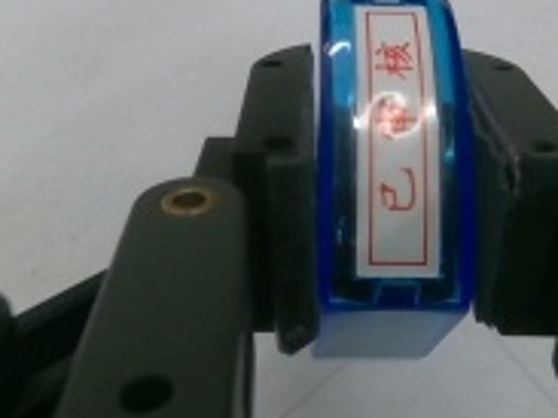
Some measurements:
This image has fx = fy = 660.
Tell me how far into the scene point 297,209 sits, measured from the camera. about 0.088 meters
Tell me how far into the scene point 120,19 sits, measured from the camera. about 0.205 meters
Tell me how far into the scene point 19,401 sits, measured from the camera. about 0.069 meters
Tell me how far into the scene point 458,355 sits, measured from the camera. about 0.169 meters
